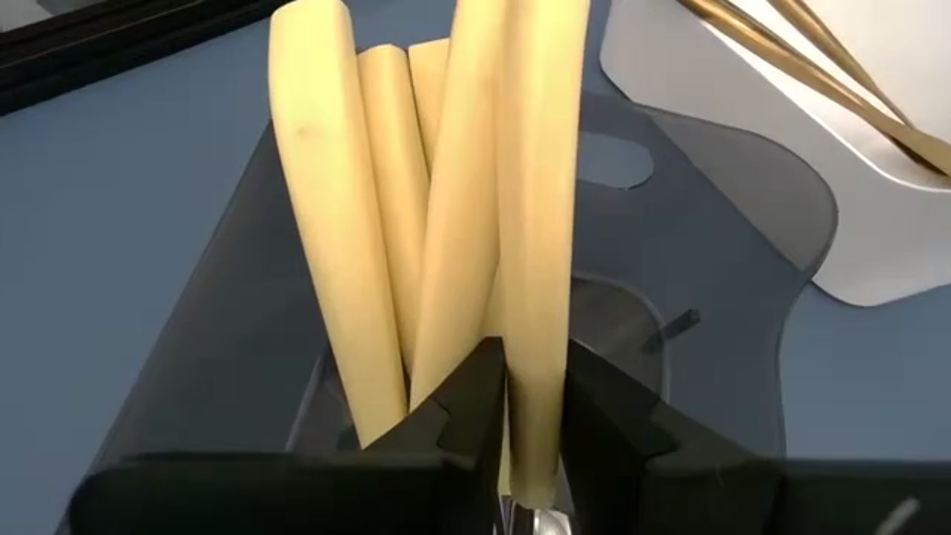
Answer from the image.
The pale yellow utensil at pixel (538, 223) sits 4.2 centimetres from the gripper's fingertips.
